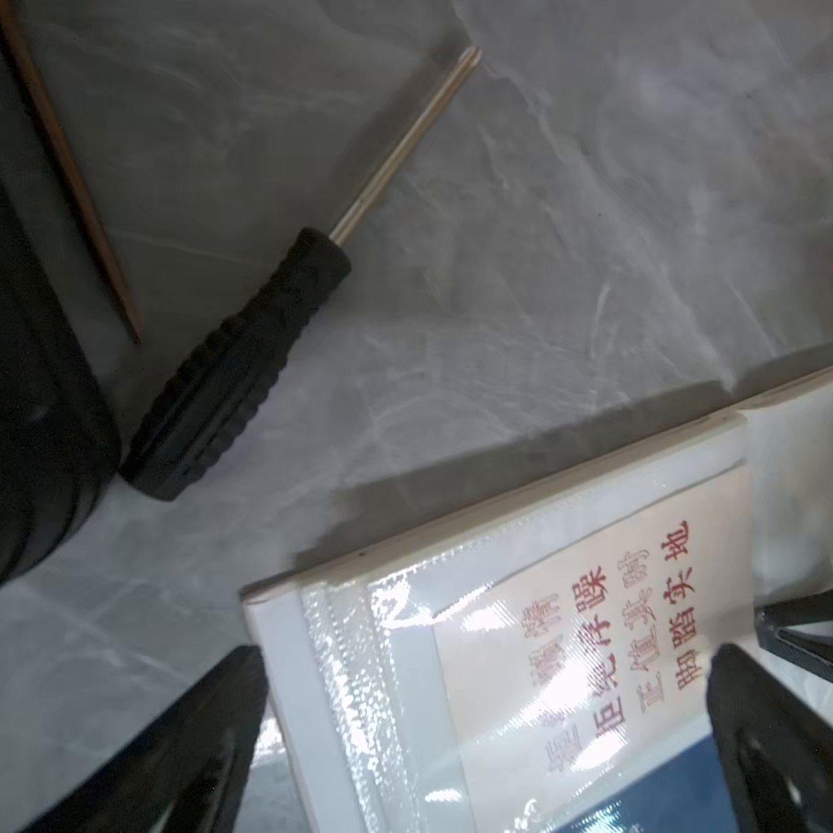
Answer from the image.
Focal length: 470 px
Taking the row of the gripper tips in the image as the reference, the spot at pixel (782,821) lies below it.
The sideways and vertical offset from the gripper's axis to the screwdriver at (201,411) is 6.7cm left and 3.8cm up.
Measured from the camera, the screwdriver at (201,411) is 11.1cm away.
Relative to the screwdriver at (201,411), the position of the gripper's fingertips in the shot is lower.
